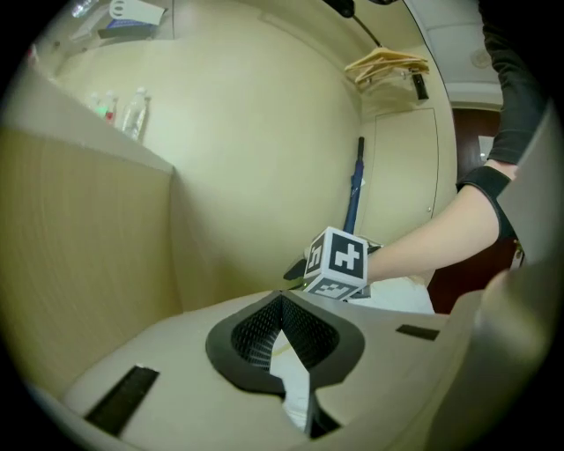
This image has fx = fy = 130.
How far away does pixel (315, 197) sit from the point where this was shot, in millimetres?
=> About 627 mm
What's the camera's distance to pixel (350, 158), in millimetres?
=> About 694 mm
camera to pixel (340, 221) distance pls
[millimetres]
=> About 781 mm
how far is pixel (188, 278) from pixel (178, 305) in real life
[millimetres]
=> About 106 mm
